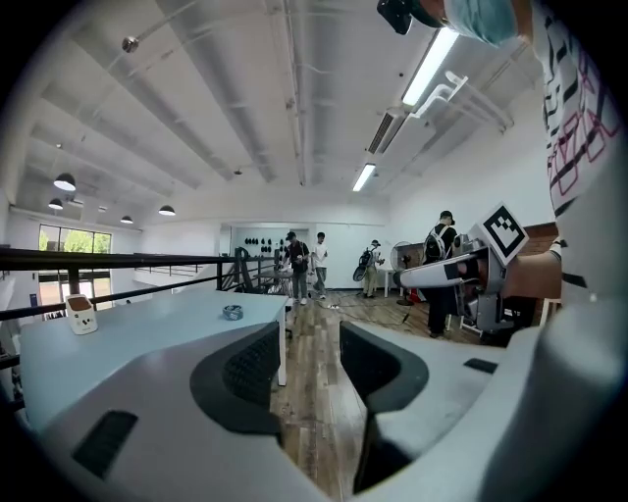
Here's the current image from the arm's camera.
What's the distance to the point at (286, 118) from the camera position? Roughly is fine.

233 centimeters

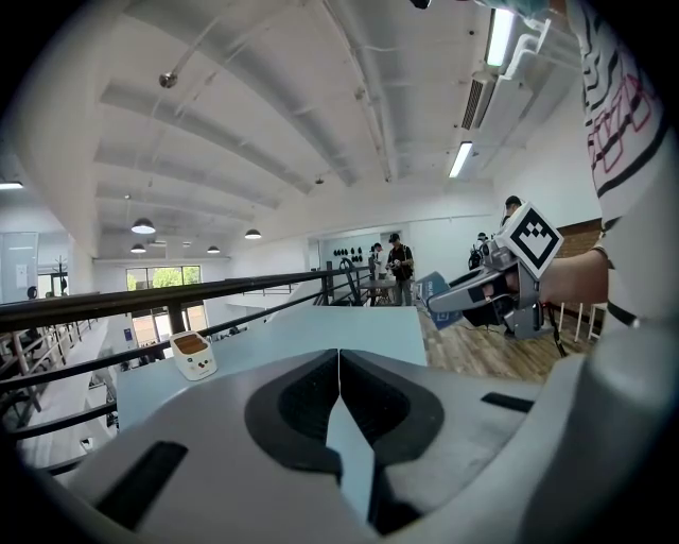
What's the distance to the point at (310, 148) from the camera position? Roughly is fine.

314 centimeters

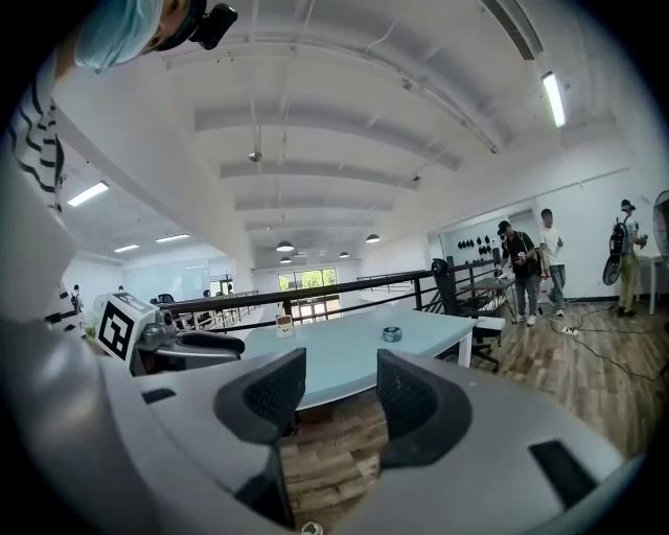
What's the distance to the point at (388, 128) from the camera position? Roughly is fine.

237 centimeters

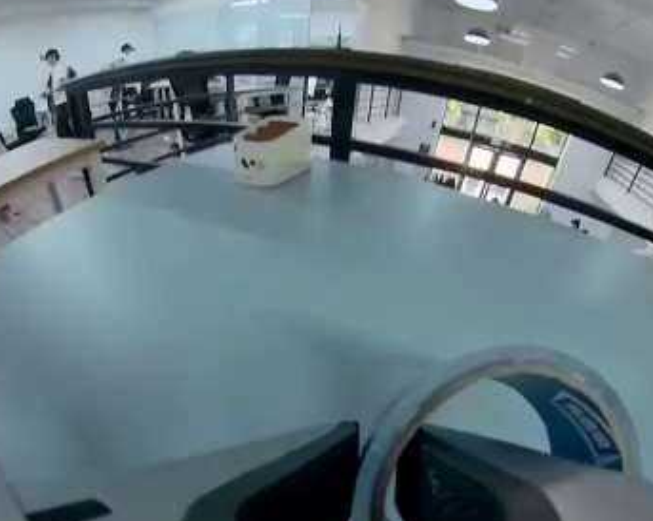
What's the distance to the point at (187, 69) from the camera position? Roughly is fine.

82 centimeters

